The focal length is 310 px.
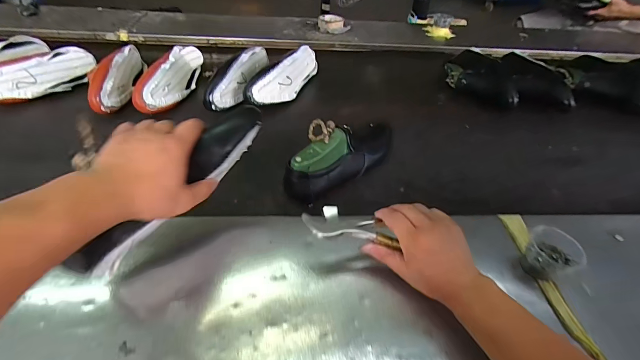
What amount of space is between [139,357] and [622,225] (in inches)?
28.97

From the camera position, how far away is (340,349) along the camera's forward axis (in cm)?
35.1

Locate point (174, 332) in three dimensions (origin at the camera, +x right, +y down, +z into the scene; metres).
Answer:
(-0.165, 0.173, 0.353)

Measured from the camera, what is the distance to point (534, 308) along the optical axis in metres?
0.40

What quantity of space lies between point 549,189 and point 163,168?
2.259 ft

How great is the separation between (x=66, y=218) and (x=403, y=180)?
509 mm

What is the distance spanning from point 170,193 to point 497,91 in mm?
790

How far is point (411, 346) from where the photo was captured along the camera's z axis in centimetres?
35.3

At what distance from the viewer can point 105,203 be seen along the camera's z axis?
0.25 meters

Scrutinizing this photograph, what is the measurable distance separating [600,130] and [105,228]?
956 millimetres

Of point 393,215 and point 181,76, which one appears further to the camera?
point 181,76

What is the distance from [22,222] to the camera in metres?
0.20

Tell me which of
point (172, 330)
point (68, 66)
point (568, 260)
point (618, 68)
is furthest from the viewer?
point (618, 68)

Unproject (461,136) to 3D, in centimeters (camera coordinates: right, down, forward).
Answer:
(33.7, -10.4, 74.0)

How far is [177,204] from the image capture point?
31.4cm

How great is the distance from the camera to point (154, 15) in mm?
1073

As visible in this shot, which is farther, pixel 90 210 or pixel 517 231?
pixel 517 231

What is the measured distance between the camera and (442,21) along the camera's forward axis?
1.07 metres

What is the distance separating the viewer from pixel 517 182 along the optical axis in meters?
0.65

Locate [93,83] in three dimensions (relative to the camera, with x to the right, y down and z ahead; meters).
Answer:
(-0.487, -0.206, 0.666)

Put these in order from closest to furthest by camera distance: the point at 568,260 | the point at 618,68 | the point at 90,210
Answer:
the point at 90,210 < the point at 568,260 < the point at 618,68

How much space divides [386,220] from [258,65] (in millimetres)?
620

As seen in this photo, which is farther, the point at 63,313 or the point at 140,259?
the point at 140,259
